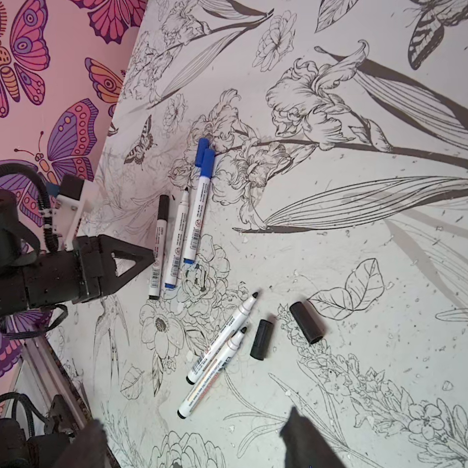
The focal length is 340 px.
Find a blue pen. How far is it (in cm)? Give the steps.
Location: (205, 153)
Opposite edges: (186, 264), (208, 140)
Apparent size = √((208 − 186)² + (264 − 140)²) = 126 px
True size ≈ 15.3 cm
Distance = focal length × true size / apparent size = 340 × 15.3 / 126 = 41.3 cm
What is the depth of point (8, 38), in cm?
59.5
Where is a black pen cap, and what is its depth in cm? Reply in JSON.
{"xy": [310, 326], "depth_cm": 29.2}
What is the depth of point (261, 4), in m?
0.427
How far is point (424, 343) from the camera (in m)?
0.241
